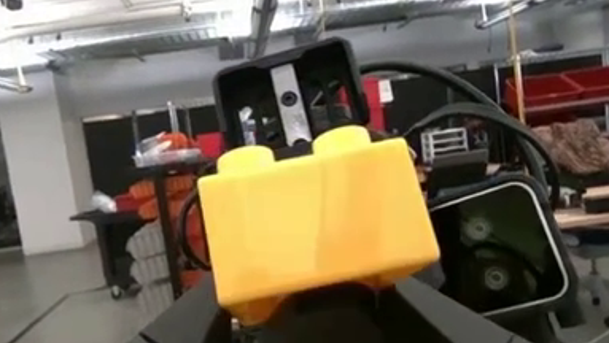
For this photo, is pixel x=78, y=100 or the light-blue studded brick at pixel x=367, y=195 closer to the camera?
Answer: Not in frame.
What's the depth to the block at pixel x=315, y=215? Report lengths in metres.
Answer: 0.08 m.
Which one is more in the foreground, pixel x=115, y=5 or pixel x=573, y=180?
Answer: Pixel x=573, y=180.
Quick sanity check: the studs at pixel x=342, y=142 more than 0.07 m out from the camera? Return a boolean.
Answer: True
